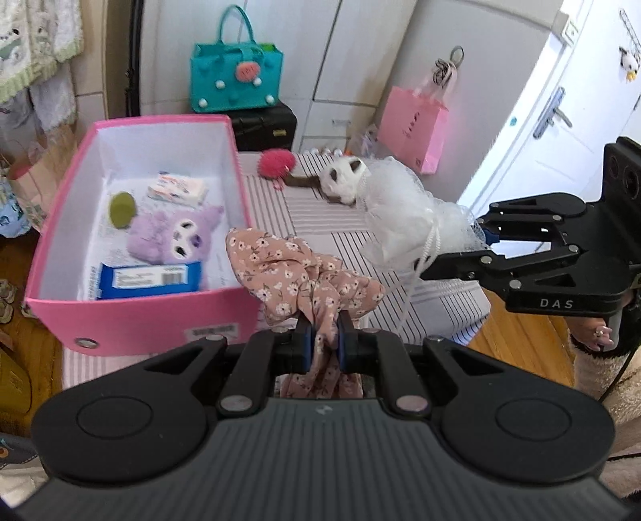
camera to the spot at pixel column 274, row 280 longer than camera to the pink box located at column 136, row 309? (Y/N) N
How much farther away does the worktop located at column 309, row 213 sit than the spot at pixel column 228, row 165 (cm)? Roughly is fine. 10cm
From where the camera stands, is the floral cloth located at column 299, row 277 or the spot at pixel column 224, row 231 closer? the floral cloth located at column 299, row 277
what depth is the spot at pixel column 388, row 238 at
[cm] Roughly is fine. 18cm
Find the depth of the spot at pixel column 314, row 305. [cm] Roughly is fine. 14cm
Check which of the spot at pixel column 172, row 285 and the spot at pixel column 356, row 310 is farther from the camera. the spot at pixel column 172, row 285
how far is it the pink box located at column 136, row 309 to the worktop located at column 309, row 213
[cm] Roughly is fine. 31cm
